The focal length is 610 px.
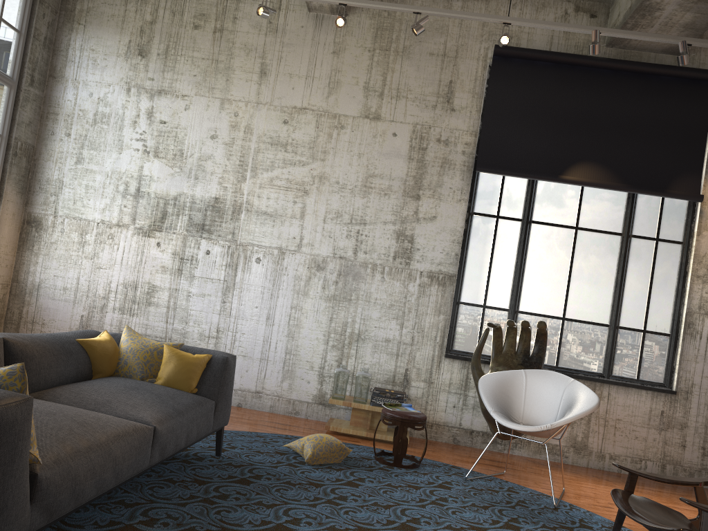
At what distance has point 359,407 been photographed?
6.30 m

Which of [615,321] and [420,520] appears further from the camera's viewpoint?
[615,321]

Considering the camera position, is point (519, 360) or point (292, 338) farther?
point (292, 338)

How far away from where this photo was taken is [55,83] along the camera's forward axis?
7.37m

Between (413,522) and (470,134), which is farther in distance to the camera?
(470,134)

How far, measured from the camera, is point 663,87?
6788 mm

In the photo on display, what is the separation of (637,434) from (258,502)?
182 inches

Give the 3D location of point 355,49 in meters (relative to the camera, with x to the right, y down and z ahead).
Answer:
(0.01, -2.74, 7.11)

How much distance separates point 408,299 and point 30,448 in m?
4.89

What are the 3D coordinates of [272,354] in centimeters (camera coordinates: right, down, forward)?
(-94, 79, 701)

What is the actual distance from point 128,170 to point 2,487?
5.72 m

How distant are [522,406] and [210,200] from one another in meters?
4.13

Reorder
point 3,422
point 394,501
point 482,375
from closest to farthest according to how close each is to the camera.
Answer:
point 3,422 → point 394,501 → point 482,375

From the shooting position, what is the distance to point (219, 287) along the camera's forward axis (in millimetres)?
7097

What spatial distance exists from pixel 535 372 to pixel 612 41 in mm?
3821

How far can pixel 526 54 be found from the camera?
22.4 feet

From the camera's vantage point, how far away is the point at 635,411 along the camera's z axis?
263 inches

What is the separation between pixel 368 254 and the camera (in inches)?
275

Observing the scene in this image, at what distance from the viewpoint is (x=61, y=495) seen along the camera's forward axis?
8.30ft

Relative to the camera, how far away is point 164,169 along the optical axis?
7215 millimetres

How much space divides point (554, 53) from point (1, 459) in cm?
662

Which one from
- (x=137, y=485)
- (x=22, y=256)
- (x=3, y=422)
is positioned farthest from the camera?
(x=22, y=256)

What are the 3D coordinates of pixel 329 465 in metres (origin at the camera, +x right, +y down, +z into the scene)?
(-0.20, 1.49, 5.08)
